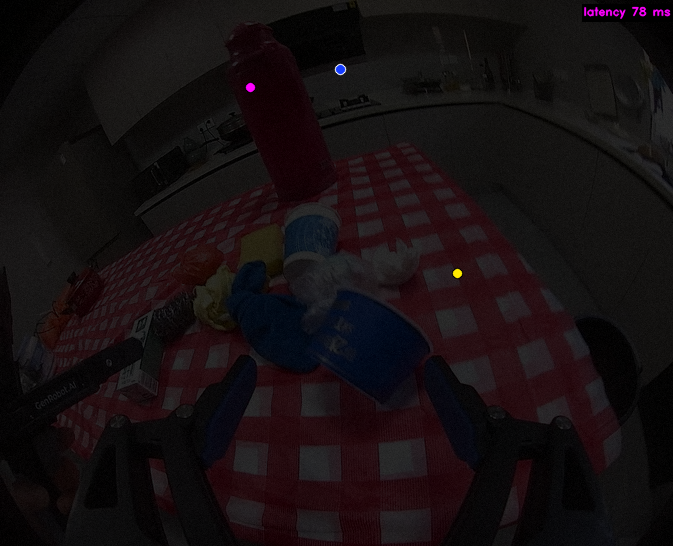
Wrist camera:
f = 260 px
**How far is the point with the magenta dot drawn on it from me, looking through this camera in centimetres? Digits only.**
30.4

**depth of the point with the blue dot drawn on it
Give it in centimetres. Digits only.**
144.6

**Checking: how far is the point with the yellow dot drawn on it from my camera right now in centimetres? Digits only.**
24.7

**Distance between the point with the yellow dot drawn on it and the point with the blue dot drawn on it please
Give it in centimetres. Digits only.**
206.4

